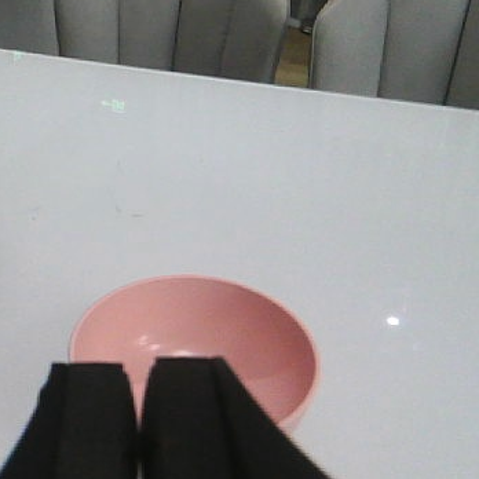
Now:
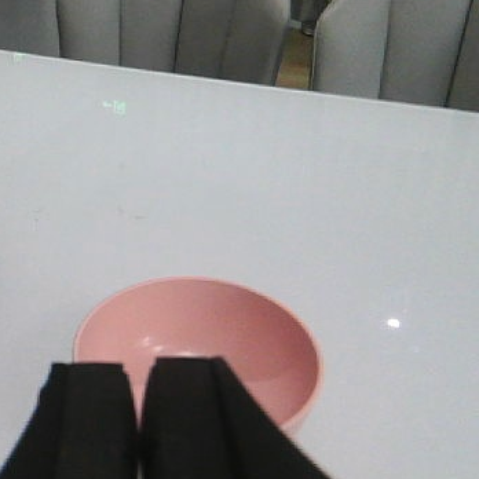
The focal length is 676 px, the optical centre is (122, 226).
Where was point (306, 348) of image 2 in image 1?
[303, 347]
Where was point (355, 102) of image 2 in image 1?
[354, 100]
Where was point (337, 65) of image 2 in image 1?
[336, 63]
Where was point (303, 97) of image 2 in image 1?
[302, 95]
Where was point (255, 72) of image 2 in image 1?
[254, 70]
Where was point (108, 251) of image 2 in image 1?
[106, 250]
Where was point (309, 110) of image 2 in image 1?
[307, 108]
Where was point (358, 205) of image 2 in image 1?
[357, 203]
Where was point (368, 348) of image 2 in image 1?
[366, 347]
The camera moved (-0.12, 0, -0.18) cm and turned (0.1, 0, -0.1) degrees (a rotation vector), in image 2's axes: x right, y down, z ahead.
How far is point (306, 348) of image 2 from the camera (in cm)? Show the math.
In image 1: (303, 347)
Lens distortion: small
With the camera's turn undone = (303, 347) rotated by (-0.1, 0, 0.1) degrees = (303, 349)
Parallax in x = 303 - 306 = -3 px, too small to triangulate
Depth ≈ 38.6 cm
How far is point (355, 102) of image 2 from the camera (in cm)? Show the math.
In image 1: (354, 100)
Lens distortion: small
With the camera's turn undone = (354, 100) rotated by (-0.1, 0, 0.1) degrees = (354, 102)
Parallax in x = 354 - 355 = -1 px, too small to triangulate
Depth ≈ 84.8 cm
